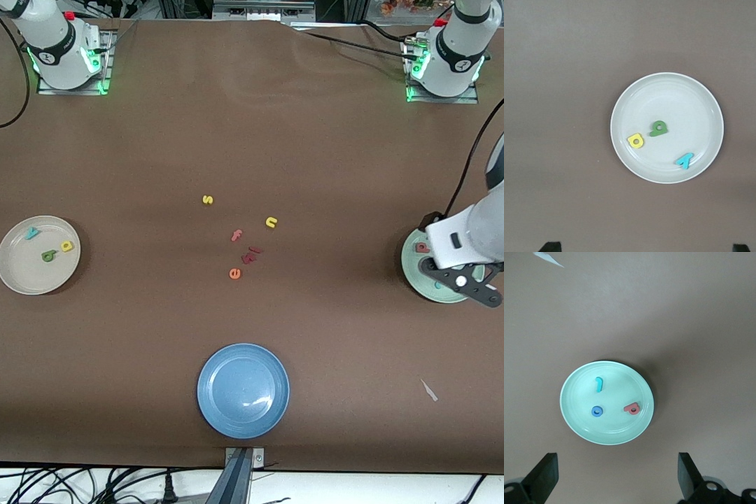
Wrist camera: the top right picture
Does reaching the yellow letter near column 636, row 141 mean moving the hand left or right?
Left

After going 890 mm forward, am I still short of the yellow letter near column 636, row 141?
No

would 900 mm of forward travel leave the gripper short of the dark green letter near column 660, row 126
No

